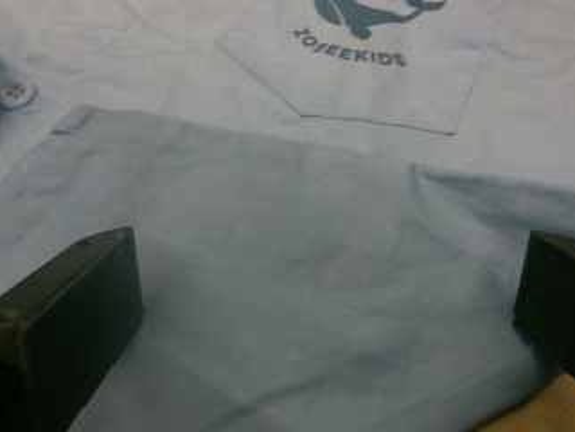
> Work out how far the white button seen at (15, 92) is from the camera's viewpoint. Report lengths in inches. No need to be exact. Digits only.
5
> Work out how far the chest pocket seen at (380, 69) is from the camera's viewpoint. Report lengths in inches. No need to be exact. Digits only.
5
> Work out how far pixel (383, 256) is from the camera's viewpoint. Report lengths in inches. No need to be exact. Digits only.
4
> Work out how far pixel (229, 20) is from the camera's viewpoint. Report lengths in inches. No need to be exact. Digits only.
6
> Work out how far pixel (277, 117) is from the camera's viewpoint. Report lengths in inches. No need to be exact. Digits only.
5
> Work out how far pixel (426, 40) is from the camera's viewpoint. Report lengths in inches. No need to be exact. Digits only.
6
